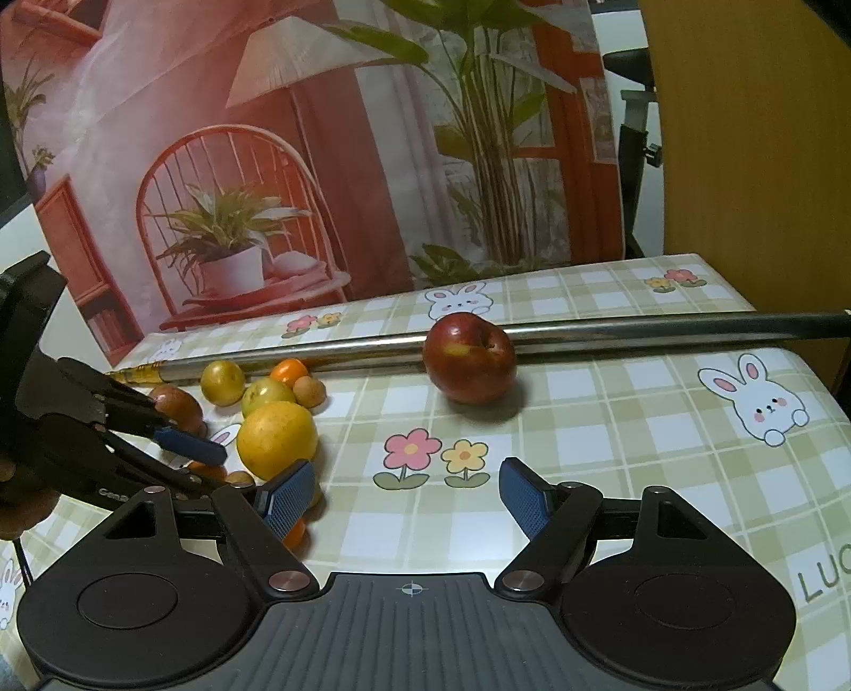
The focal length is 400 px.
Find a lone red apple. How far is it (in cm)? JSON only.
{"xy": [469, 357], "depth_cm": 26.0}
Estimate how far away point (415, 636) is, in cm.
4.5
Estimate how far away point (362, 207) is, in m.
0.62
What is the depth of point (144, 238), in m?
0.65
